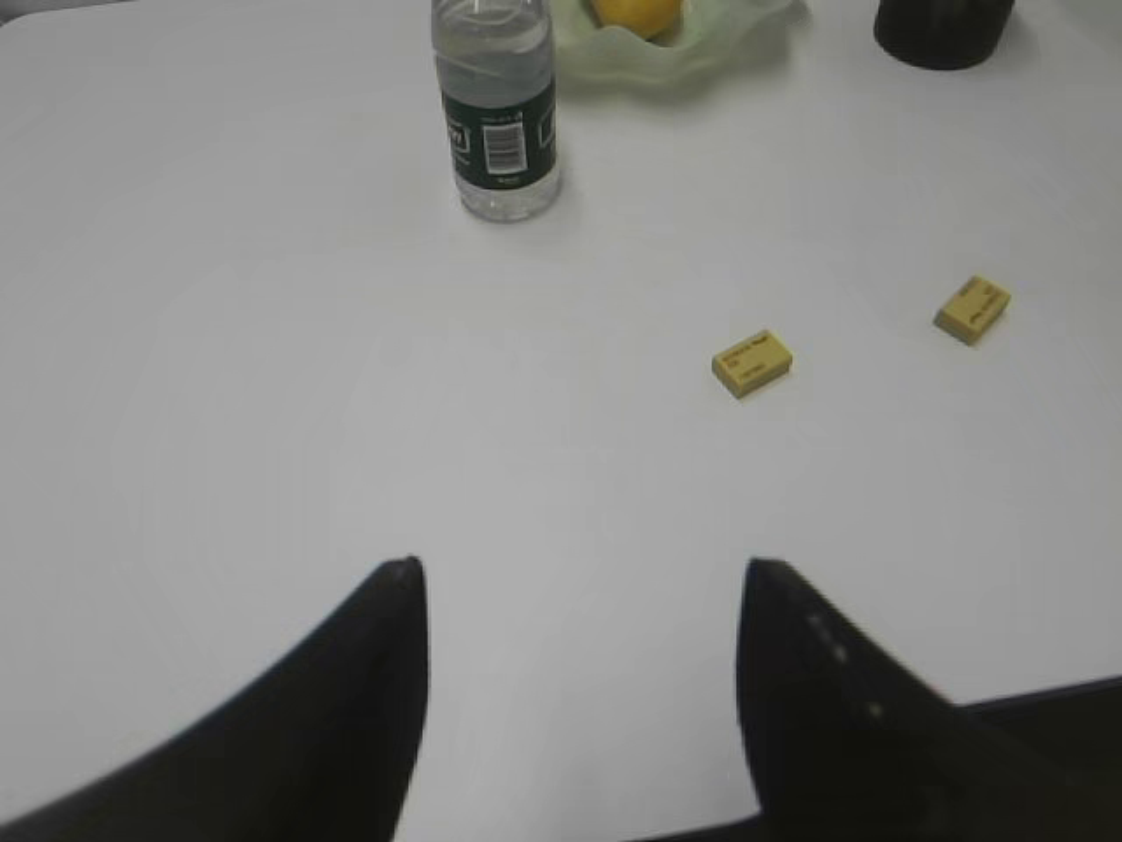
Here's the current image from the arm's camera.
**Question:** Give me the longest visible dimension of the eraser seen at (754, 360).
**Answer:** Approx. 0.036 m.

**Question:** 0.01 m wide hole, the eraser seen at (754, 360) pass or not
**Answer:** Nope.

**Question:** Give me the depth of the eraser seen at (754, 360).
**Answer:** Approx. 0.410 m.

